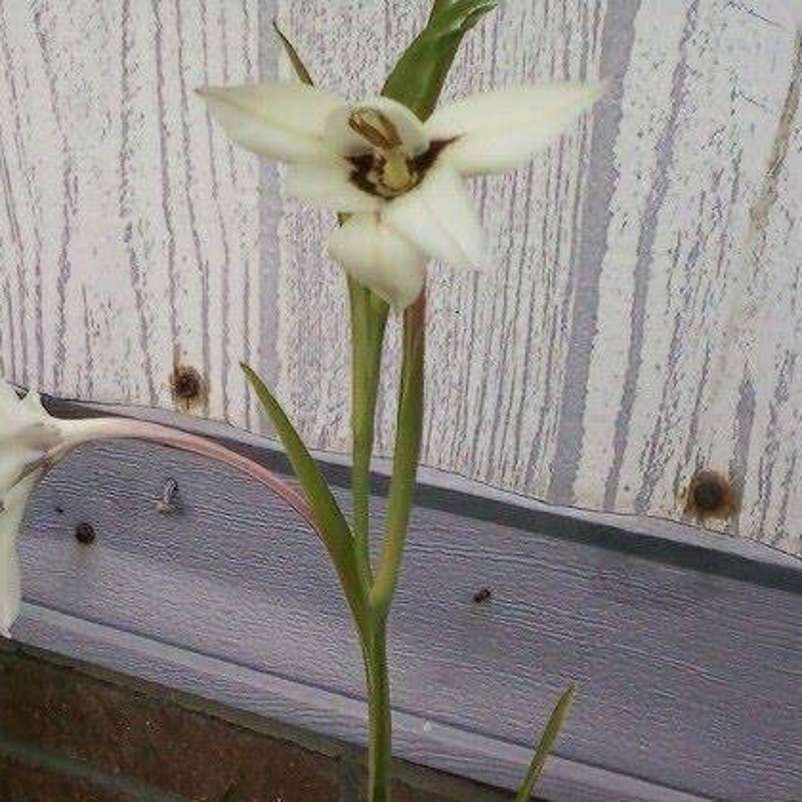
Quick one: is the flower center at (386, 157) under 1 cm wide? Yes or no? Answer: no
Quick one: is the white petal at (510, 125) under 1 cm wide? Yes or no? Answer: no
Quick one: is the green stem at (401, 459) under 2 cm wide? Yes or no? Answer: yes
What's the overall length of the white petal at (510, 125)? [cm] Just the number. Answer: 5.3
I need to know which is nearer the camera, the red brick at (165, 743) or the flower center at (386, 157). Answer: flower center
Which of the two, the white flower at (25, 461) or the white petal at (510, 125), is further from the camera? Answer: white flower
